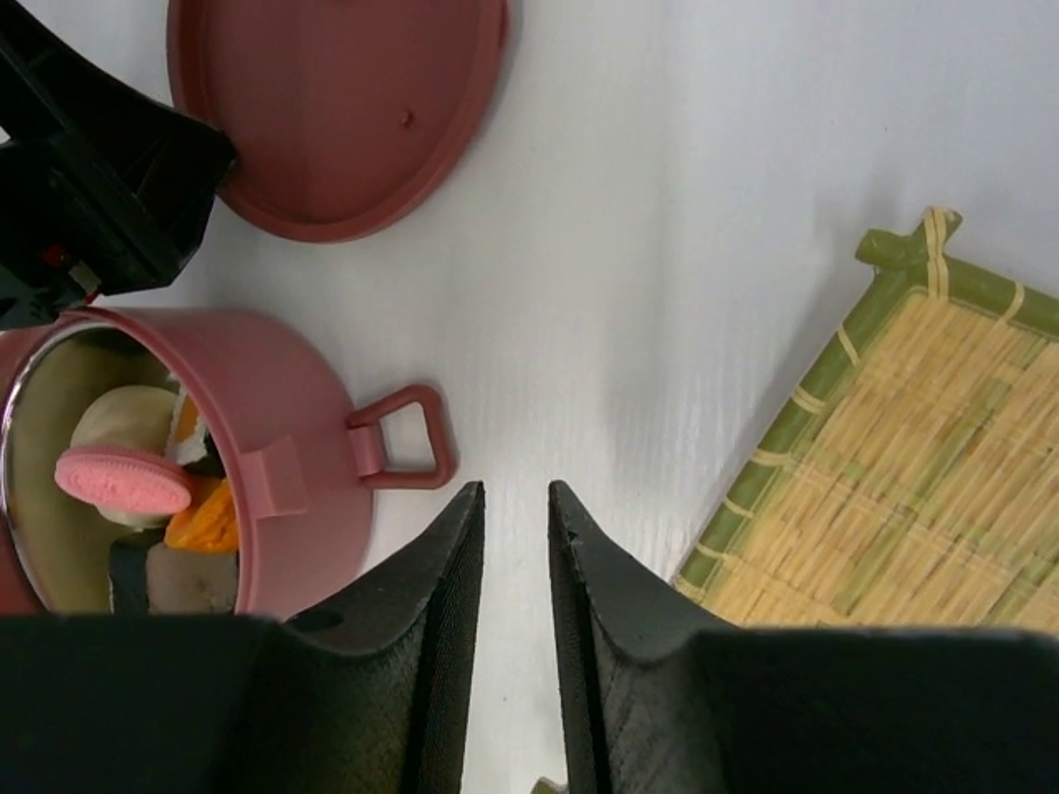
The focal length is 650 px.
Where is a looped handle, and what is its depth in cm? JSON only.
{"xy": [366, 420], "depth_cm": 24.3}
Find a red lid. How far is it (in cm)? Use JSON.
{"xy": [351, 103], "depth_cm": 23.6}
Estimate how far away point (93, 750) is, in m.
0.030
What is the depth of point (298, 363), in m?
0.238
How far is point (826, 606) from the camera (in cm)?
19.3
